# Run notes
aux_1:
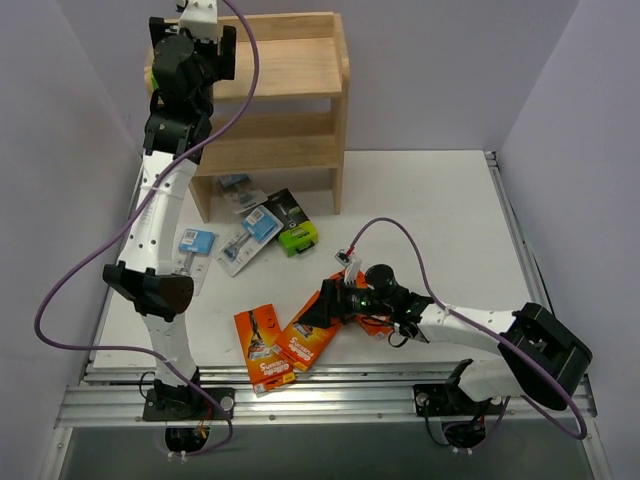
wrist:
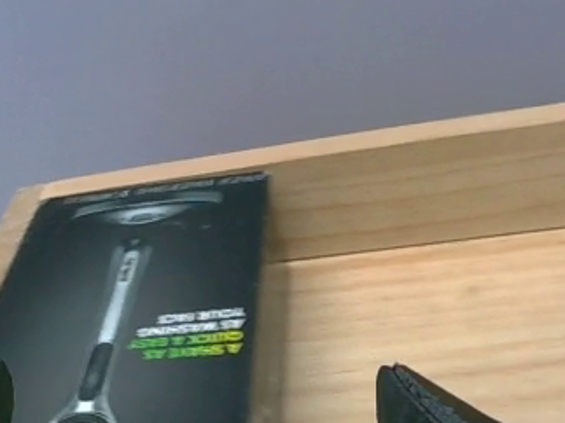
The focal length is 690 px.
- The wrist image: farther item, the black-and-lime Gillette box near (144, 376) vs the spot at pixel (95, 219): The spot at pixel (95, 219).
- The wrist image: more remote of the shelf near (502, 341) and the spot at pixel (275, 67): The spot at pixel (275, 67).
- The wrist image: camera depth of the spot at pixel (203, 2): 35.8cm.
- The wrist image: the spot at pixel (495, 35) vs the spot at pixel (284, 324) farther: The spot at pixel (495, 35).
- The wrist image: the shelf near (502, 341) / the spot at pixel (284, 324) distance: 8.6cm.
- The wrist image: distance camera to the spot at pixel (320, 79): 37.5cm.
